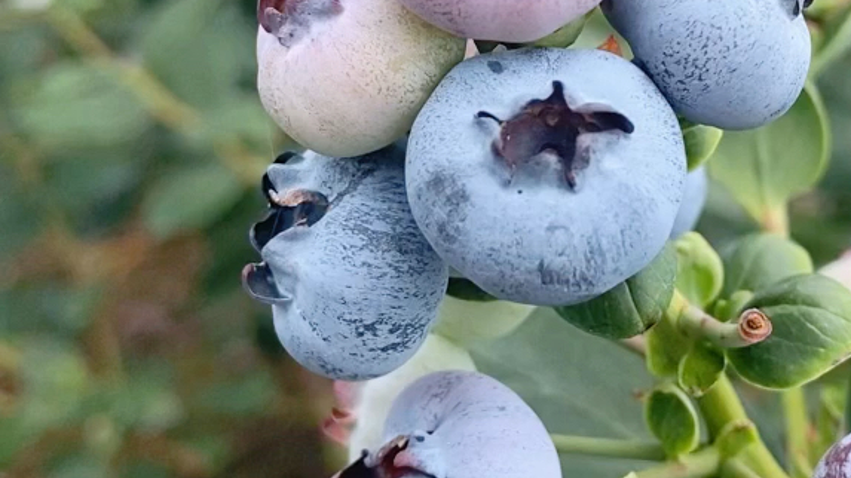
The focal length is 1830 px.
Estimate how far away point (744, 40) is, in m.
0.115
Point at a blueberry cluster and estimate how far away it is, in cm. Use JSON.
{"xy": [492, 141], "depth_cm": 10.7}
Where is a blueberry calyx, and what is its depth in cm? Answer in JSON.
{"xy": [554, 132], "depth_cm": 10.8}
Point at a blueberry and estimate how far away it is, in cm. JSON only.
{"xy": [547, 174], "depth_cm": 10.8}
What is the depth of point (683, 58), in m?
0.116
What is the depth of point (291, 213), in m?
0.118
